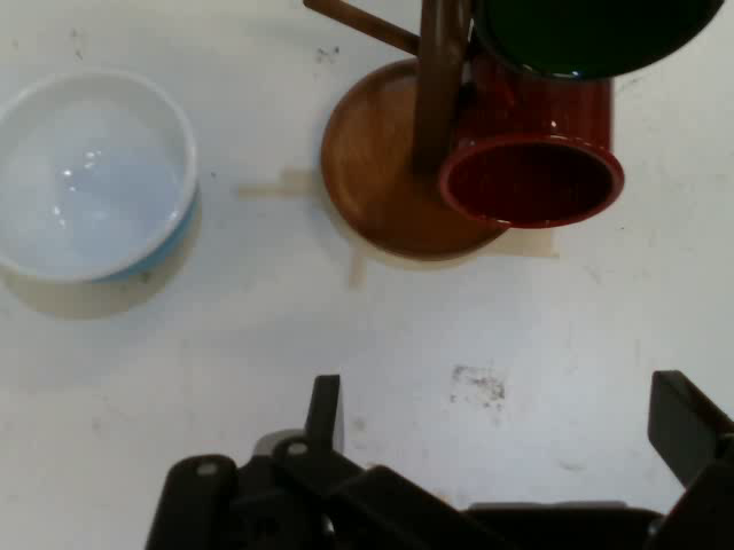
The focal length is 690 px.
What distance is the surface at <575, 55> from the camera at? I'd say 285 mm.
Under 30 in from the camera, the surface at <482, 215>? yes
